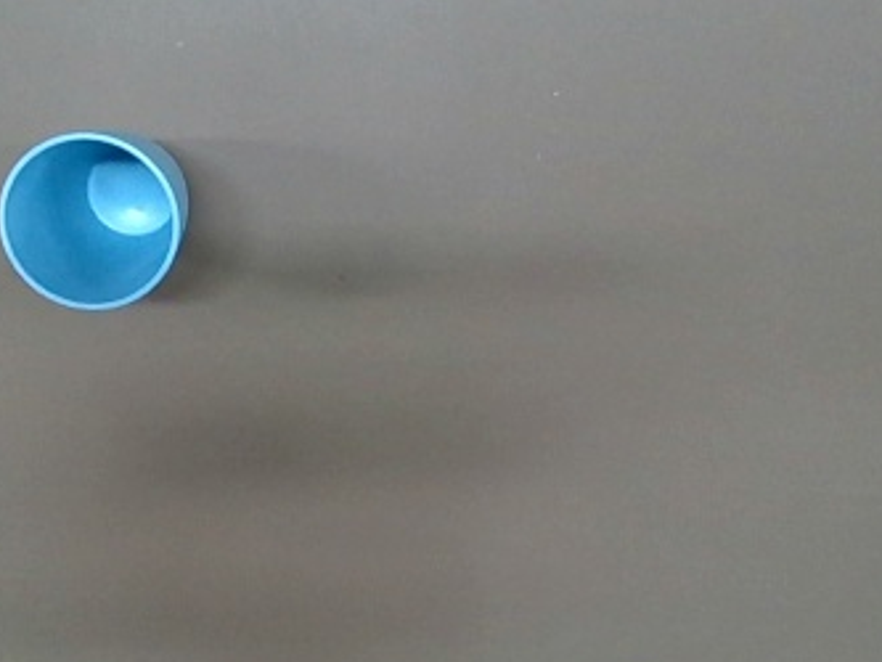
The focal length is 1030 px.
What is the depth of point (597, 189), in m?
0.546
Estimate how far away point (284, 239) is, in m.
0.555
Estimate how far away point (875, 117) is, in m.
0.533
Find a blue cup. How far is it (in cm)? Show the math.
Position in the image: (94, 207)
Edge pixels: (92, 133), (92, 308)
Span in the image = 308 - 133 = 175 px
True span ≈ 8.7 cm
Depth = focal length · true span / span in the image = 1030 · 8.7 / 175 = 51.2 cm
